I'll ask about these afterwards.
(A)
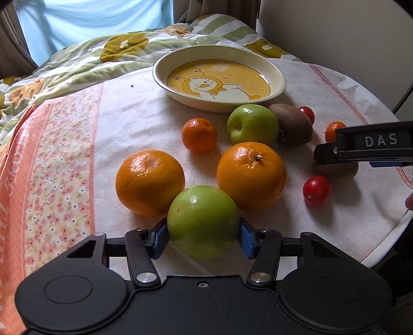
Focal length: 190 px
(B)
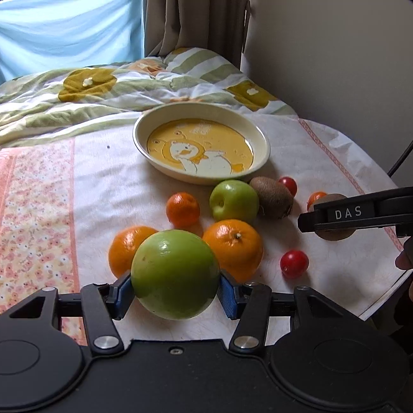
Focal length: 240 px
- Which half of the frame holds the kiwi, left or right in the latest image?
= right
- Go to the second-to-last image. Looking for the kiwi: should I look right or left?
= right
